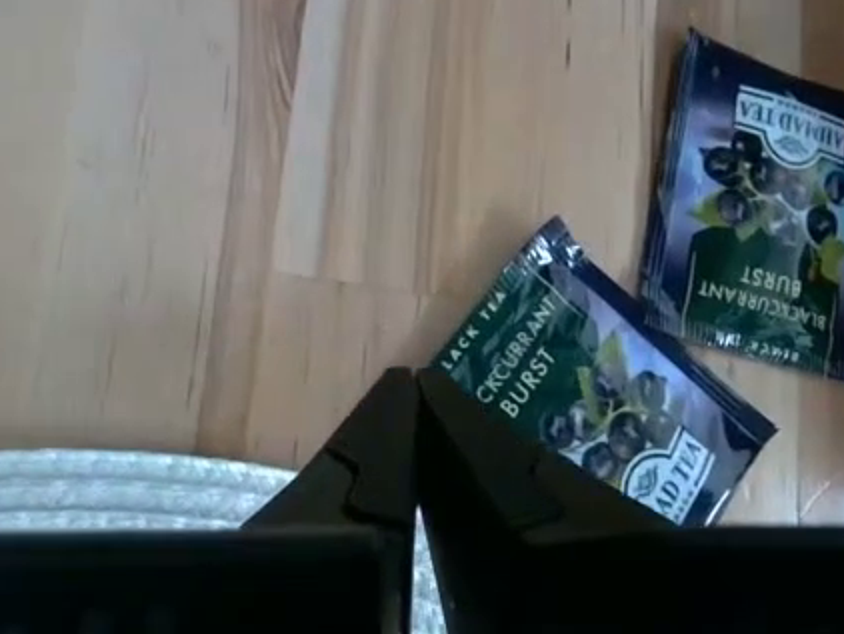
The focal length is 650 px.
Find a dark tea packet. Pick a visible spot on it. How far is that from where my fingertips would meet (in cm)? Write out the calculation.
Where the fingertips would meet: at (425, 393), depth ~ 10.9 cm
Dark tea packet: at (593, 381), depth ~ 14.5 cm
Forward = object depth - fingertip depth = 14.5 - 10.9 = 3.6 cm
Right of the fingertips ~ 4.1 cm
Down from the fingertips ~ 0.3 cm
Total distance = sqrt(forward**2 + right**2 + down**2) = sqrt(3.6**2 + 4.1**2 + 0.3**2) = 5.5 cm
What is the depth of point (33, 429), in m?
0.121
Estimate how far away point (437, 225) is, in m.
0.144
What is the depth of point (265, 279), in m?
0.135
